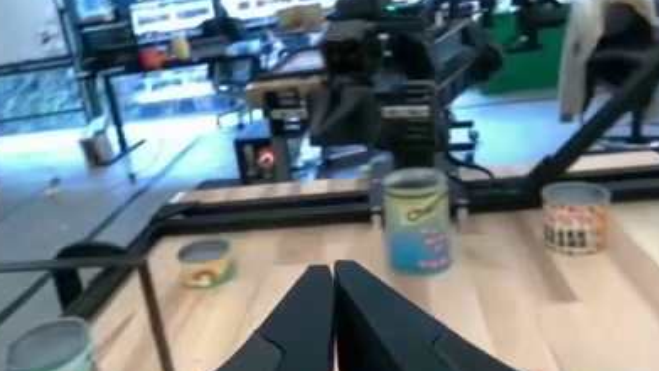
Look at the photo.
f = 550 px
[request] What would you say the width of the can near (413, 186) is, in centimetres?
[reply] about 6.5 cm
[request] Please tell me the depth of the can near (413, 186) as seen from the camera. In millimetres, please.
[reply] about 555 mm
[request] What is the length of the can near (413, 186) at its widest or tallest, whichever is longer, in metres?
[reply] about 0.110 m
